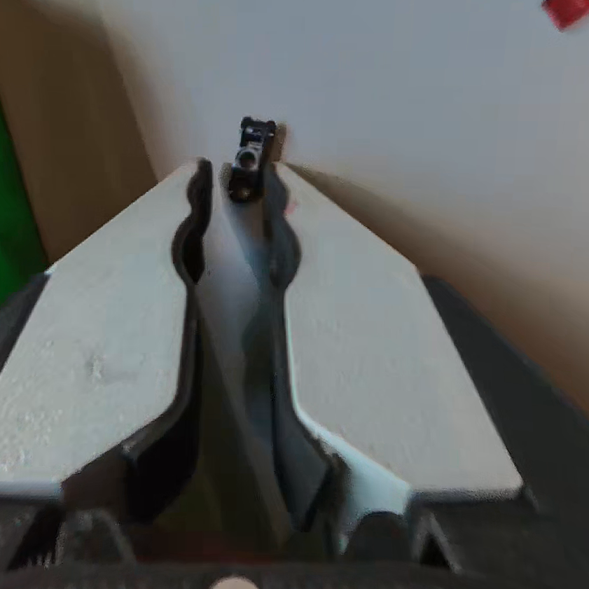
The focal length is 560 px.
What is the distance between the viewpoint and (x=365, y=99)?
5.63 inches

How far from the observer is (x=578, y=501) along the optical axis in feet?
0.228

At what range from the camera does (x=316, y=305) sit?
0.090 meters

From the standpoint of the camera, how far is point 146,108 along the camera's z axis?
15.9cm

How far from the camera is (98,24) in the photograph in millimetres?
159

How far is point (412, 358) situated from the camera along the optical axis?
0.275 ft

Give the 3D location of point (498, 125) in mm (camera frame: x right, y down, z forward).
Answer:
(48, -42, 136)

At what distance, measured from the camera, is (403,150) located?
14.2 centimetres

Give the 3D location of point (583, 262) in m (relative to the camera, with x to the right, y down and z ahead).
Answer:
(0.065, -0.009, 0.136)

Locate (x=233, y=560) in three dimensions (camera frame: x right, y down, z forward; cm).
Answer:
(-1.8, 7.3, 17.0)

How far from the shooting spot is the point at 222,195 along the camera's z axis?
15.6 cm

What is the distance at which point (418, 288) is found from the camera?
9.5 centimetres
